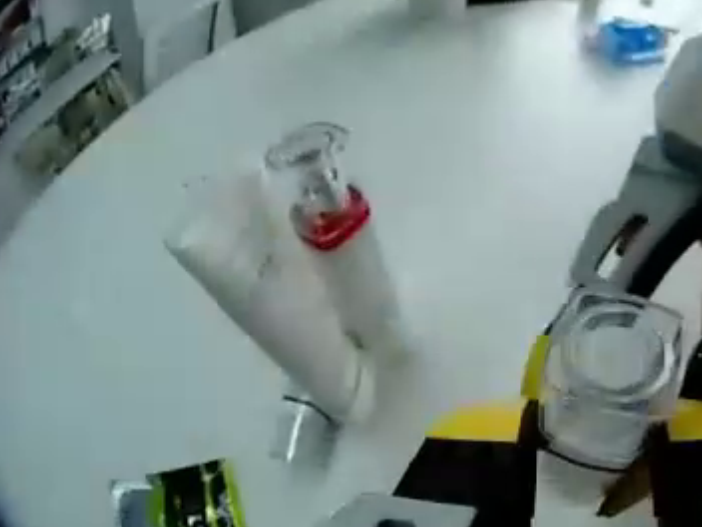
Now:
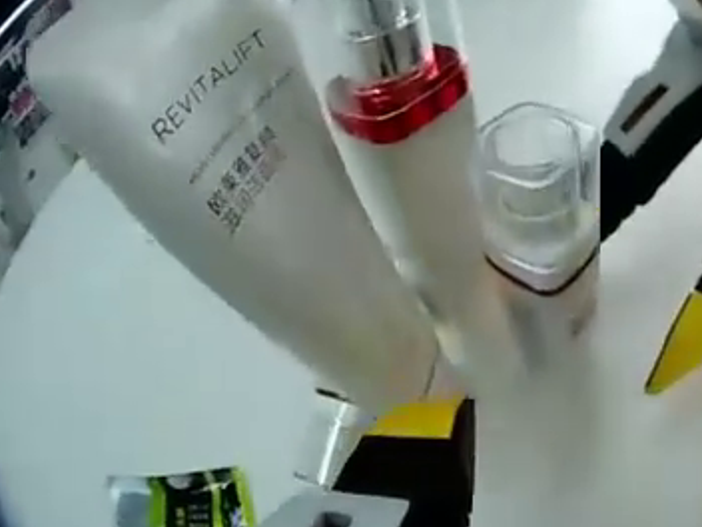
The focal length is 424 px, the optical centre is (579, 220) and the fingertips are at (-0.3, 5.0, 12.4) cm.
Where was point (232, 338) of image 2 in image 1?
[206, 348]
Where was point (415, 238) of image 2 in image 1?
[348, 302]
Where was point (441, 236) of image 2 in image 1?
[364, 301]
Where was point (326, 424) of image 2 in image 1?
[292, 419]
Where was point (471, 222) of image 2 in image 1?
[380, 290]
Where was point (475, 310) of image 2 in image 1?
[387, 342]
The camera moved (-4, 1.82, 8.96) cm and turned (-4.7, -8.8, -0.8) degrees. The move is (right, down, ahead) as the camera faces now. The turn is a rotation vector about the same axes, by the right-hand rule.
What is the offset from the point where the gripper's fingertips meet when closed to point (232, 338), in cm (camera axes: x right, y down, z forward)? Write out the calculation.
In image 1: (206, 348)
Lens distortion: too large to triangulate
Depth ≈ 18.0 cm
Right of the camera ≈ -20.5 cm
Down from the camera ≈ 7.0 cm
From the fingertips = (right, down, depth) - fingertips = (-20.5, 7.0, 18.0) - (-0.3, 5.0, 12.4) = (-20.2, 2.0, 5.6) cm
Between the fingers? no
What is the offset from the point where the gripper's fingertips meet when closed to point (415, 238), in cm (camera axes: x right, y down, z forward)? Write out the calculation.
In image 1: (348, 302)
Lens distortion: too large to triangulate
Depth ≈ 13.1 cm
Right of the camera ≈ -5.3 cm
Down from the camera ≈ 0.6 cm
From the fingertips = (right, down, depth) - fingertips = (-5.3, 0.6, 13.1) - (-0.3, 5.0, 12.4) = (-5.0, -4.4, 0.7) cm
Between the fingers? no
